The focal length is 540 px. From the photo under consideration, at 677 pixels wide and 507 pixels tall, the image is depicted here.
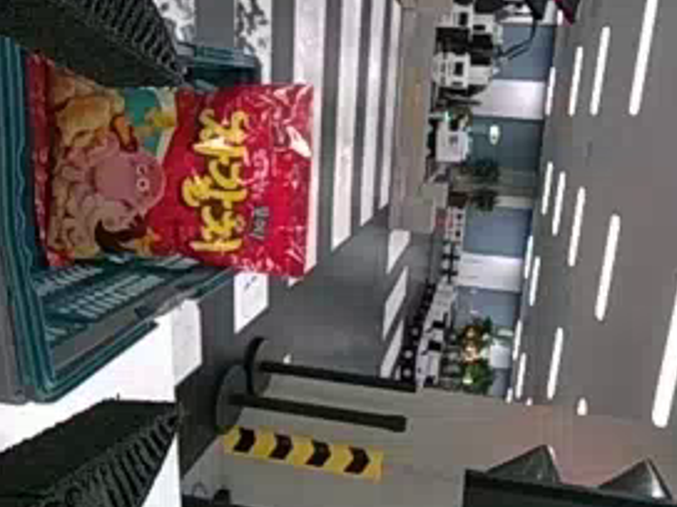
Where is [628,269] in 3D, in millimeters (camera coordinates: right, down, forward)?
(2966, 167, 5277)

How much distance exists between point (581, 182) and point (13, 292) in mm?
8948

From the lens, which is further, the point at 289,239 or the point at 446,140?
the point at 446,140

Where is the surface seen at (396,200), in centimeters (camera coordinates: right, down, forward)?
(75.8, -68.4, 683.9)

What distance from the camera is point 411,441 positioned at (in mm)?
2707

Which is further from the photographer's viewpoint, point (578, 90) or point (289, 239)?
point (578, 90)

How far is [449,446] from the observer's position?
2673mm

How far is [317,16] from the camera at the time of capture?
3.307 meters

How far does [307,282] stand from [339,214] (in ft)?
2.703

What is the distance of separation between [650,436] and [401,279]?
5695mm

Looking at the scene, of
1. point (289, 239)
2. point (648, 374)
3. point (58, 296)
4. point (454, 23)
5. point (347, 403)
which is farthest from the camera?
point (454, 23)

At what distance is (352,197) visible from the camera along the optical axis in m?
4.734

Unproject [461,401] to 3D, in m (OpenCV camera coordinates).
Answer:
(0.718, 0.859, 3.092)

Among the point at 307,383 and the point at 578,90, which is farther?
the point at 578,90

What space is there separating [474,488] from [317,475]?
3.700 feet

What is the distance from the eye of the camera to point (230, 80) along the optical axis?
515mm

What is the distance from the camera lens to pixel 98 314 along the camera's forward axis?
1.288ft

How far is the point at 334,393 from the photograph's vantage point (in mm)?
3232

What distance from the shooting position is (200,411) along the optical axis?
2.481 meters

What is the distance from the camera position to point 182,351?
7.383 ft

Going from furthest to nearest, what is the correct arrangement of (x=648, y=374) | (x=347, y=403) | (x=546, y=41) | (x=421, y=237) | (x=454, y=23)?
(x=546, y=41), (x=421, y=237), (x=454, y=23), (x=648, y=374), (x=347, y=403)

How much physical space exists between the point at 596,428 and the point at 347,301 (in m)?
2.563

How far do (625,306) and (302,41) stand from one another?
4.127 meters
